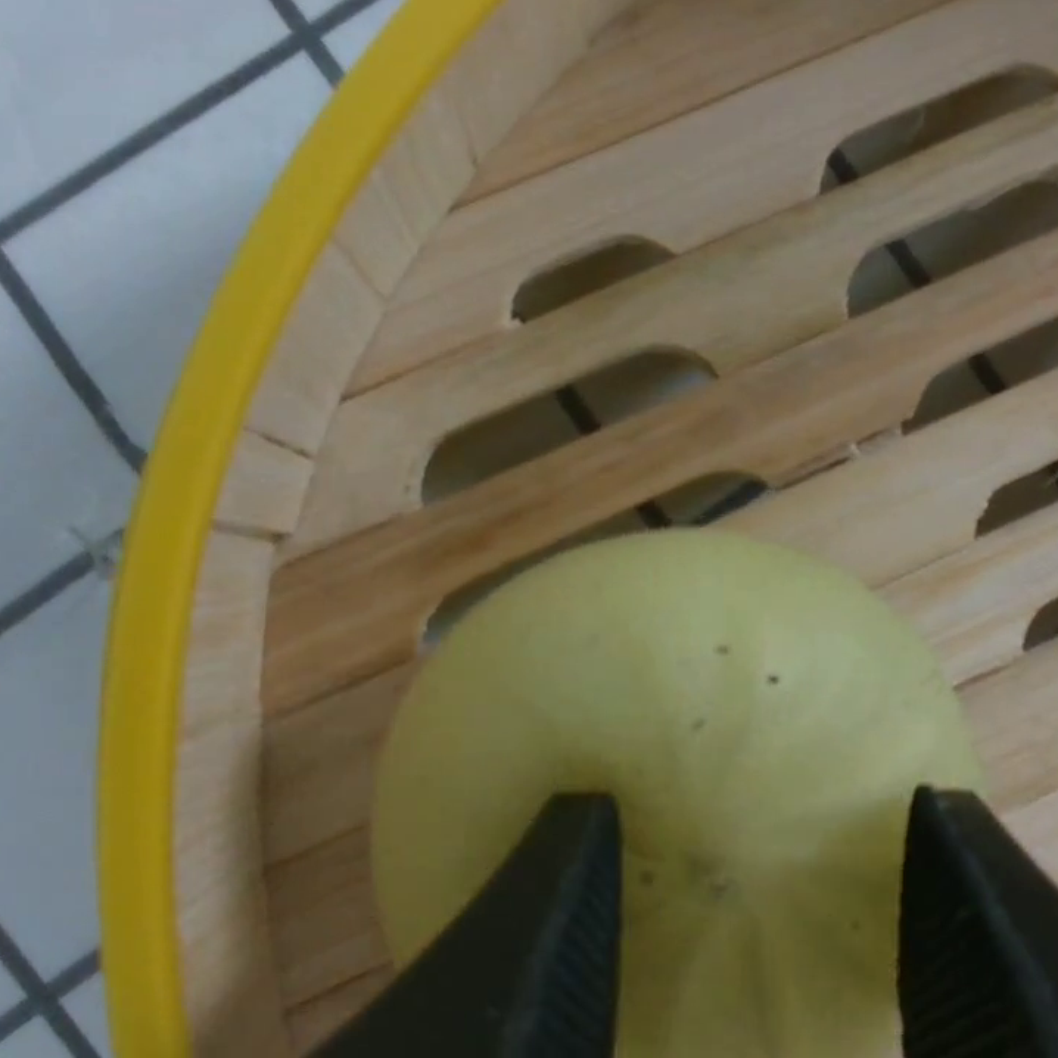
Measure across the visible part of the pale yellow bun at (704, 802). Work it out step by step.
Physical size ≈ 4.6 cm
Opposite edges: (407, 694), (899, 874)
Apparent size = √((899 − 407)² + (874 − 694)²) = 524 px
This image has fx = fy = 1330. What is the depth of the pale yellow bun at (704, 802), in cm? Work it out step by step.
Distance from the camera = focal length × physical size ÷ apparent size = 1330 × 4.6 ÷ 524 = 11.7 cm
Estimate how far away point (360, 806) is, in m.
0.13
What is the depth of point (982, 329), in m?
0.14
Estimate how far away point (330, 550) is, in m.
0.13
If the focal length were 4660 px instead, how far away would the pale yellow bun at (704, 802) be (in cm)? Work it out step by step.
Distance from the camera = focal length × physical size ÷ apparent size = 4660 × 4.6 ÷ 524 = 40.9 cm
